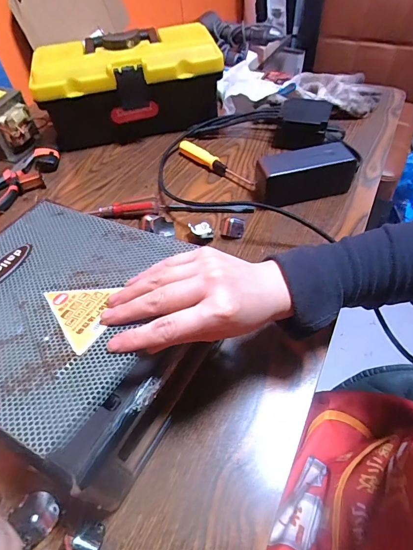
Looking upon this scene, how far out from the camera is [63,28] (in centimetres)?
86.4

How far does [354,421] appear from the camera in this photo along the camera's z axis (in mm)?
445

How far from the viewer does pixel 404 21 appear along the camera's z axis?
93.0cm

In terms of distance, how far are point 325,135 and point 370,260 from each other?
0.340m

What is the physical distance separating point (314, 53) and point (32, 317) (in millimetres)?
1251

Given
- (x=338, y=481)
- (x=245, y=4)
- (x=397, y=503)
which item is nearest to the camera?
(x=397, y=503)

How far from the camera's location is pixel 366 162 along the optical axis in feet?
1.785

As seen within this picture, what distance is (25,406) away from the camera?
216 millimetres

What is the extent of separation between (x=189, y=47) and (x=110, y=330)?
48.5 cm

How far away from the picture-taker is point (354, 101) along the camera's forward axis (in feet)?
2.029

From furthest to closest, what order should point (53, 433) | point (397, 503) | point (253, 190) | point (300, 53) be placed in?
point (300, 53) → point (253, 190) → point (397, 503) → point (53, 433)

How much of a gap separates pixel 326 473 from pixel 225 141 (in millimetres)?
525

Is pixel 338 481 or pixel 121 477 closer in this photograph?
pixel 121 477

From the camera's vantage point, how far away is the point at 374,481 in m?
0.349

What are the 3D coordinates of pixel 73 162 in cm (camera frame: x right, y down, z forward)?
(-22.3, -18.5, 62.6)

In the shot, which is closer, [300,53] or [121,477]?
[121,477]

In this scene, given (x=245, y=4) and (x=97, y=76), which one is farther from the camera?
(x=245, y=4)

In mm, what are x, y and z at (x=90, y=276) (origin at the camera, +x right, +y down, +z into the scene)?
(-97, 3, 304)

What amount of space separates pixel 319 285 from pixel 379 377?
0.348 m

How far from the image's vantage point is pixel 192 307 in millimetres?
236

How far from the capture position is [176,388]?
12.73 inches

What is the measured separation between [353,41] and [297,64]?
0.172m

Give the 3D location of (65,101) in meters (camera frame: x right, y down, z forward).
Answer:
(-0.215, -0.262, 0.581)
